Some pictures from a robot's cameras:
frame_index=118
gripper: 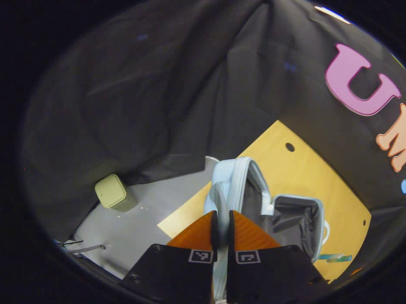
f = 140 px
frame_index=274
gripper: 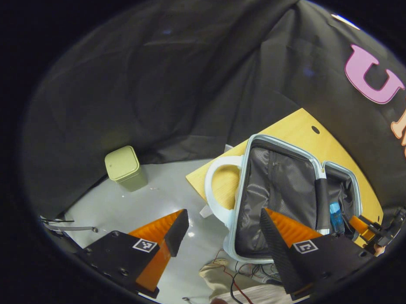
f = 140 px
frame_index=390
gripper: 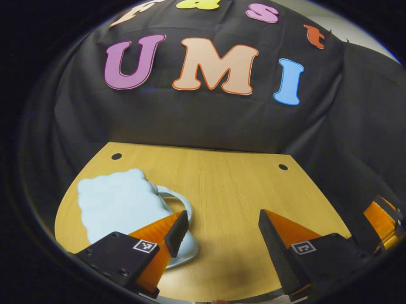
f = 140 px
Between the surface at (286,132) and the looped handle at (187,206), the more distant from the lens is the surface at (286,132).
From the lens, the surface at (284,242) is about 66 mm away.
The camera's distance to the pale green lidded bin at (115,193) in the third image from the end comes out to 676 mm.
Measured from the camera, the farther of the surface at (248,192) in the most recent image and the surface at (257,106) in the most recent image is the surface at (257,106) in the most recent image.
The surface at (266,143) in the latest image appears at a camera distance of 698 mm.
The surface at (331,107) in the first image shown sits 363 mm from the camera.
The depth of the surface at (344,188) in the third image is 492 mm.
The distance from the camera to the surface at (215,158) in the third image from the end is 1216 mm.
